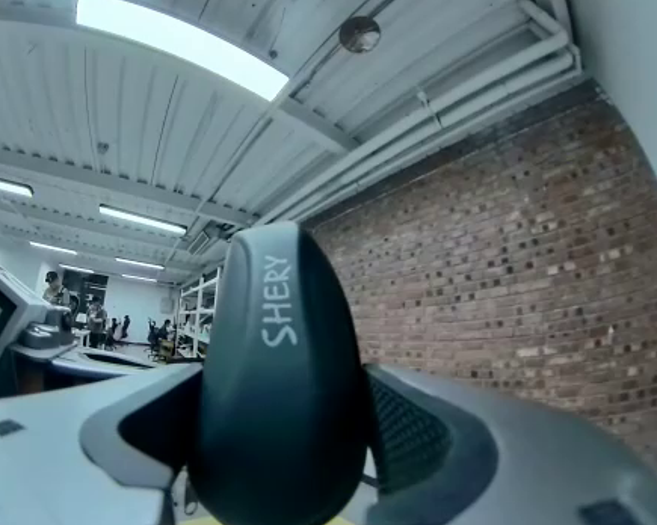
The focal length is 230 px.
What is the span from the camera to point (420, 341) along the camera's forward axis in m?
1.52

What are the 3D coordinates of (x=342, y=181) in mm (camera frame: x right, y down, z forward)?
(130, -698, 1932)

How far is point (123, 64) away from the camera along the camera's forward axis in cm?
85.0

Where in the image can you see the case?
(278,391)

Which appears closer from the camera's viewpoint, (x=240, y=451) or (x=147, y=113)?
(x=240, y=451)

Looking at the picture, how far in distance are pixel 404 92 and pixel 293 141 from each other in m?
1.01

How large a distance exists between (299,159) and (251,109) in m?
0.74

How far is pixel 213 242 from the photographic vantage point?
11.073 ft

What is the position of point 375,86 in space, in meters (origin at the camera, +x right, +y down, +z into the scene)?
(0.388, -1.271, 1.433)

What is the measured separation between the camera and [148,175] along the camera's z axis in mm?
2033

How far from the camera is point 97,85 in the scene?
895 mm

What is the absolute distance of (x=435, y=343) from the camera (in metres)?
1.45

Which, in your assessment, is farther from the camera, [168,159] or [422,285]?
[168,159]

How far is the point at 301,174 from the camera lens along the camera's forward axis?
2.41 metres

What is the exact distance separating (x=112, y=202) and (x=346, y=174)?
11.068 feet

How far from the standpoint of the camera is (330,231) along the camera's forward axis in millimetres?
2353

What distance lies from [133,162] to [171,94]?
1091 mm

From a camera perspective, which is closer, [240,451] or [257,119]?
[240,451]
